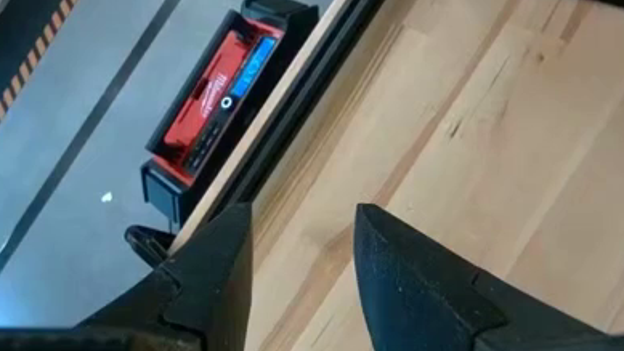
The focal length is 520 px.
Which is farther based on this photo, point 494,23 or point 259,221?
point 259,221

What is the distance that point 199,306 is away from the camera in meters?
0.063

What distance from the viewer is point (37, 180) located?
1.892 m

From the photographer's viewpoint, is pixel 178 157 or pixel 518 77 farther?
pixel 178 157

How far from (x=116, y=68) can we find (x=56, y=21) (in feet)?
1.758

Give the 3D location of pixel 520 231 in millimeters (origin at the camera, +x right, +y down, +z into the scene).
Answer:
(128, 34, 338)

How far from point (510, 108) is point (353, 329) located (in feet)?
0.600

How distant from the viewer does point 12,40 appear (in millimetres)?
2259

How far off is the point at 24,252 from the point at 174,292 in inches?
80.52

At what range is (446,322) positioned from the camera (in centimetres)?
6.9

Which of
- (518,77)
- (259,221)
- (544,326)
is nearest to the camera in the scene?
(544,326)

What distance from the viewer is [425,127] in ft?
1.250

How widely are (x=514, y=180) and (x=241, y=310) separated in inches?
11.69

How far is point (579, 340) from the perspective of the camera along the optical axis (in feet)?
0.159

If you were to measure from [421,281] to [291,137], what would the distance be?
13.85 inches

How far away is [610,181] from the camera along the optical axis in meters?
0.325

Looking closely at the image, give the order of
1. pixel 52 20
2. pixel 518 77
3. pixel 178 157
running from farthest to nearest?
1. pixel 52 20
2. pixel 178 157
3. pixel 518 77

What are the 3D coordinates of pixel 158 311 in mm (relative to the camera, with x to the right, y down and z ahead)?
(-19, 16, 62)

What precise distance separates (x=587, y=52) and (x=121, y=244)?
152.7 centimetres

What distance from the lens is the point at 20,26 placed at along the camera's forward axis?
2.265 metres

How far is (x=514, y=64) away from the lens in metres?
0.367

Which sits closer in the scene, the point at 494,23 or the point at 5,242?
the point at 494,23

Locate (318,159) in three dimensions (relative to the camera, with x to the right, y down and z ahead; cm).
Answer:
(0.4, -1.3, 41.0)
